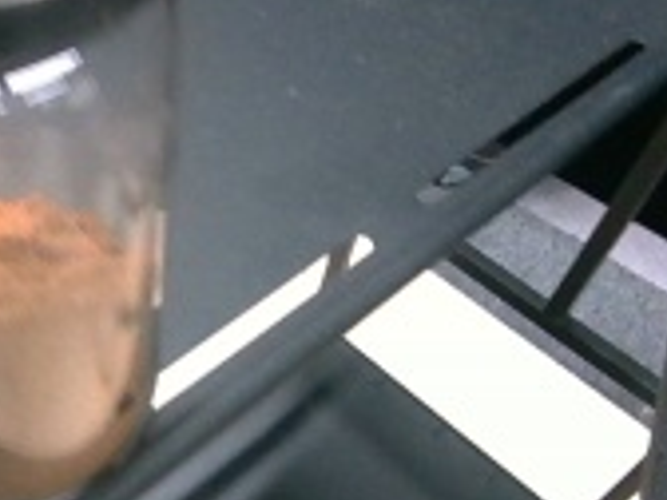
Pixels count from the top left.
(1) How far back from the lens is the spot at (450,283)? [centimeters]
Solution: I'd say 63.0 cm.
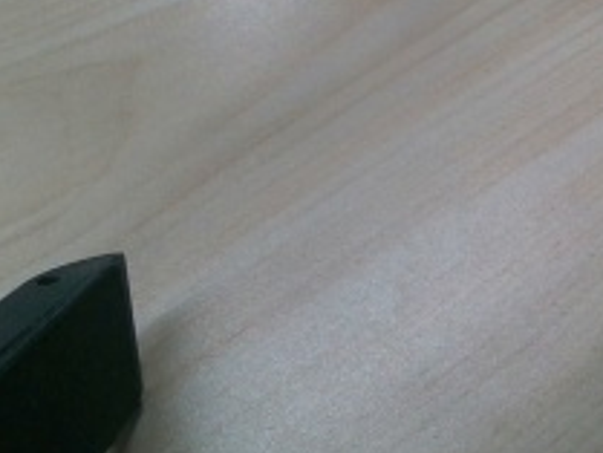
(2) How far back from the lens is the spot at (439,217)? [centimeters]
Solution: I'd say 12.4 cm.
